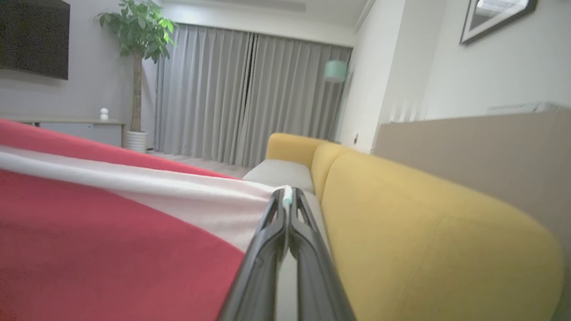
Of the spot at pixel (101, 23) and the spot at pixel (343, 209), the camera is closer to the spot at pixel (343, 209).
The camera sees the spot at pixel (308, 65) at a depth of 3.29 m.
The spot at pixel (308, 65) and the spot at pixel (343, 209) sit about 3.02 m from each other.
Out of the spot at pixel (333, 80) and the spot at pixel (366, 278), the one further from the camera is the spot at pixel (333, 80).
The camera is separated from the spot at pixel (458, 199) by 0.42 m.
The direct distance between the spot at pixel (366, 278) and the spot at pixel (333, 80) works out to 2.90 m.
